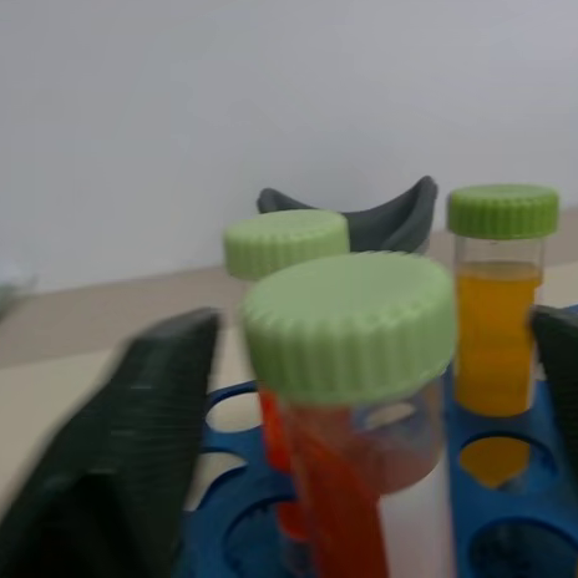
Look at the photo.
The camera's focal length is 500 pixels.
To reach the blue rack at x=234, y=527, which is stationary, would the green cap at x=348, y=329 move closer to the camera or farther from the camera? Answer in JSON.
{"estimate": "farther"}

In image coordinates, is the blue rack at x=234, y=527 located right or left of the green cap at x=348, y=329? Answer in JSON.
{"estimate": "left"}

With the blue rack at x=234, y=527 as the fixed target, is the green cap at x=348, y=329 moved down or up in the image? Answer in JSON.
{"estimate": "down"}

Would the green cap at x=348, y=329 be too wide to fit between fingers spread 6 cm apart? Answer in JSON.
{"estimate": false}

